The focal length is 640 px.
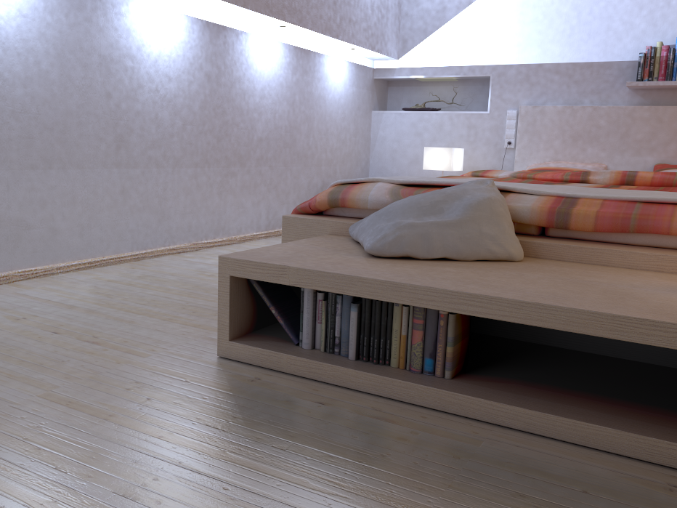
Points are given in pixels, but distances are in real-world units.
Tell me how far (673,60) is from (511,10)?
4.09 ft

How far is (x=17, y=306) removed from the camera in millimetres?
2373

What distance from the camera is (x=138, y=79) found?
3.25m

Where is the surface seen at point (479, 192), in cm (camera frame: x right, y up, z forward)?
(45, 20, 209)

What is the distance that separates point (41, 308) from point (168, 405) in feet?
3.54

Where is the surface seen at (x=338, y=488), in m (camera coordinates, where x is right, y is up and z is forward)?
(0.00, -0.44, 1.20)

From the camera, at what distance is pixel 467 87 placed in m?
5.45

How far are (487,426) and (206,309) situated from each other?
1288mm

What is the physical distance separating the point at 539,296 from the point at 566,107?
142 inches

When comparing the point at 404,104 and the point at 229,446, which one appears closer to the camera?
the point at 229,446

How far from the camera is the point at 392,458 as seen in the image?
133cm

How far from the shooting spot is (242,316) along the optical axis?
1.92m

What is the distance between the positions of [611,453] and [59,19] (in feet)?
8.98

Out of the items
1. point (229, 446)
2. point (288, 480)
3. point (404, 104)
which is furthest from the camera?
point (404, 104)

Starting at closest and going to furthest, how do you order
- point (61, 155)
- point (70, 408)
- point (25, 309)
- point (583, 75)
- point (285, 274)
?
point (70, 408), point (285, 274), point (25, 309), point (61, 155), point (583, 75)

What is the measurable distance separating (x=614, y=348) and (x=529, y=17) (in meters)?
3.66

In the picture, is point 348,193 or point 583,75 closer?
point 348,193

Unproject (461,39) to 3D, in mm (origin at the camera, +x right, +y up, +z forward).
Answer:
(976, 1700, 5122)

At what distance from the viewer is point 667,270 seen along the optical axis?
188 cm

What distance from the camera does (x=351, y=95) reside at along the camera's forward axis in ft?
17.1

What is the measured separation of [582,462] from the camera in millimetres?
1349

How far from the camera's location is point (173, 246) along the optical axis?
11.8 feet

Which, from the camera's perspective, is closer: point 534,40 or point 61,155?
point 61,155
